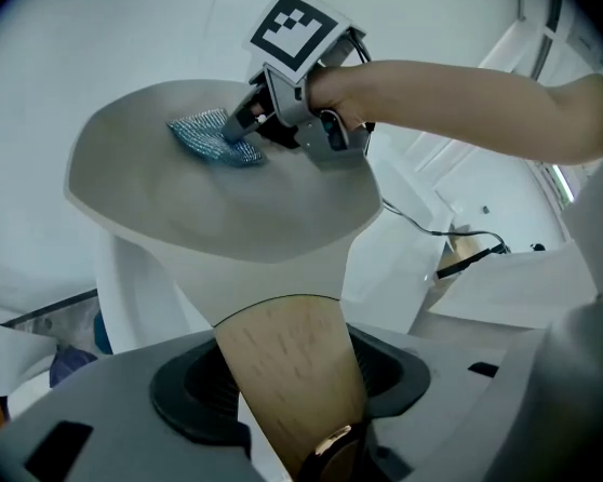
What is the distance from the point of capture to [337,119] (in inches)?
5.31

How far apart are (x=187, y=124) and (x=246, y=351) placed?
0.852 feet

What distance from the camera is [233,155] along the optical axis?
19.2 centimetres

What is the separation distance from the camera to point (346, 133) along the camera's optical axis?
147 mm

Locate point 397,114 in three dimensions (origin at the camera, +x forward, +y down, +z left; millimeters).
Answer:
(118, -116, -89)

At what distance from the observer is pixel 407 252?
1.268 ft

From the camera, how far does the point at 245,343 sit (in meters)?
0.07

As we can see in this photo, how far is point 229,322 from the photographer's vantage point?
0.07 meters

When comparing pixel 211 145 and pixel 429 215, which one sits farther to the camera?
pixel 429 215

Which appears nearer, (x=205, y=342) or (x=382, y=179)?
(x=205, y=342)

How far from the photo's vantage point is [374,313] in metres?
0.29

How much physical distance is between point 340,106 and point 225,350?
0.652 ft

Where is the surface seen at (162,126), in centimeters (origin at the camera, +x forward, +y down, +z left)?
(14.0, -14.7, 17.1)

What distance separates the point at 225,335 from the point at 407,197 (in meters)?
0.64

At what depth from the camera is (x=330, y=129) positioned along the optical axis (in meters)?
0.14

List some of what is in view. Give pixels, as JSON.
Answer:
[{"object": "scrubber", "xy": [210, 144]}]

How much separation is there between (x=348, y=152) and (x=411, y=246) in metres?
0.36

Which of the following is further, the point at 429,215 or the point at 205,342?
the point at 429,215
